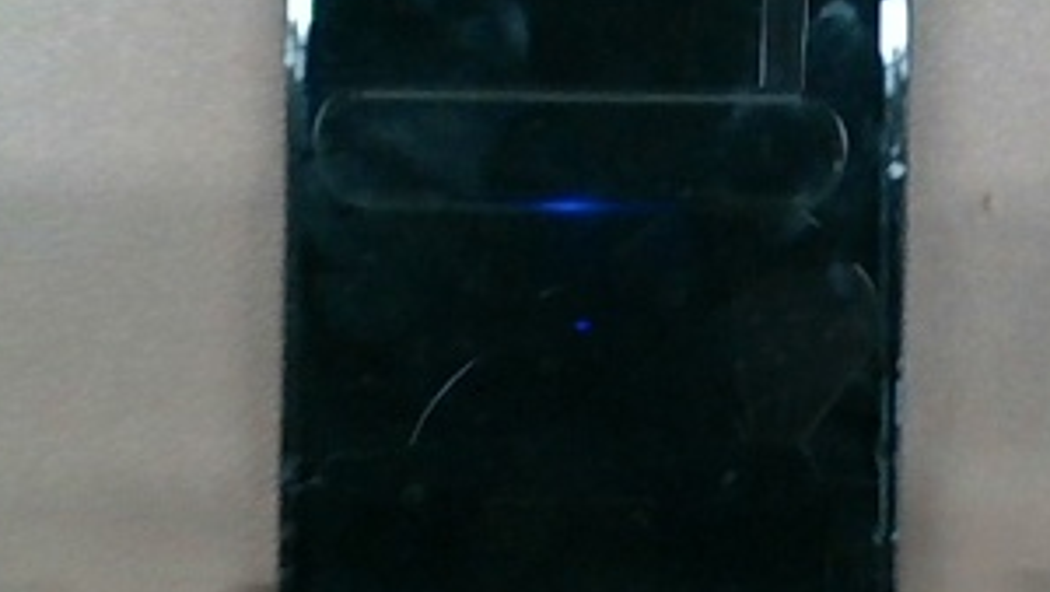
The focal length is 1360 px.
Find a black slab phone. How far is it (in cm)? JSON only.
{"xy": [600, 22], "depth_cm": 15.5}
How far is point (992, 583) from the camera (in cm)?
16.6
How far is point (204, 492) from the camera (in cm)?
16.3
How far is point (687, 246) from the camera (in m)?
0.155
